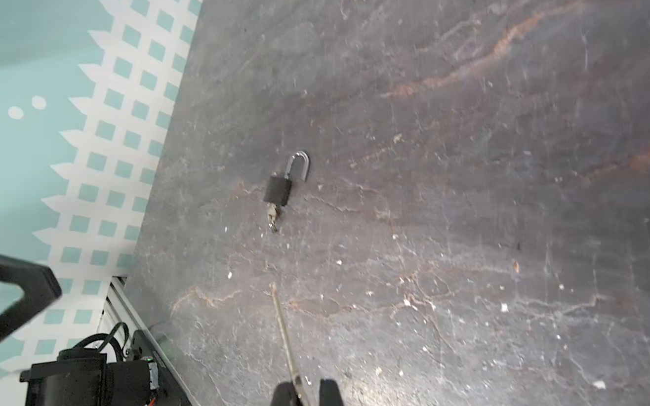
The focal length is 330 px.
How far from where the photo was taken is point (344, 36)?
358 millimetres

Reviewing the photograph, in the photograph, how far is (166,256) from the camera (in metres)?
0.537

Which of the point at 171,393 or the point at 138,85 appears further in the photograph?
the point at 138,85

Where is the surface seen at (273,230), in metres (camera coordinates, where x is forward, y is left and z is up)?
(0.364, 0.058, -0.029)

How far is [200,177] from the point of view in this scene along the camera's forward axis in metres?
0.513

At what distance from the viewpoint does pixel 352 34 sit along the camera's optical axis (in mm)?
350

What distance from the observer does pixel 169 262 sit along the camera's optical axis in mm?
524

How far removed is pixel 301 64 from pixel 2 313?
344 millimetres

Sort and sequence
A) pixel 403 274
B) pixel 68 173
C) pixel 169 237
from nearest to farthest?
pixel 403 274, pixel 169 237, pixel 68 173

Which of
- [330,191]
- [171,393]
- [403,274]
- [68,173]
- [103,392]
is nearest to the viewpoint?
[403,274]

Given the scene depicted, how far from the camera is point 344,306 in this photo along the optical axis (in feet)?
0.936

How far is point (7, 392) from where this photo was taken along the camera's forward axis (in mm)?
343

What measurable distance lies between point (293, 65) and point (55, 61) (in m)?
0.475

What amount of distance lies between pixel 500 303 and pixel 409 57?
0.656 feet

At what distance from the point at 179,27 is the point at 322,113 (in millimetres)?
538

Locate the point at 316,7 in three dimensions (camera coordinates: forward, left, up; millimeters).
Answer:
(400, 11, 215)

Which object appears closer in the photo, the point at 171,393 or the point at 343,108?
the point at 343,108

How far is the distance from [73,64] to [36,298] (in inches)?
24.47

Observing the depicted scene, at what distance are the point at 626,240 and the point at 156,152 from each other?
76.2cm

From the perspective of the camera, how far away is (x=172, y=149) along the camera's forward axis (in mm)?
611

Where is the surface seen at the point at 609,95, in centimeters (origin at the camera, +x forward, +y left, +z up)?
(20.0, -16.1, 5.7)

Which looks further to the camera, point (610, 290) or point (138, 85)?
point (138, 85)

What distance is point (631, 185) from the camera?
0.605 ft
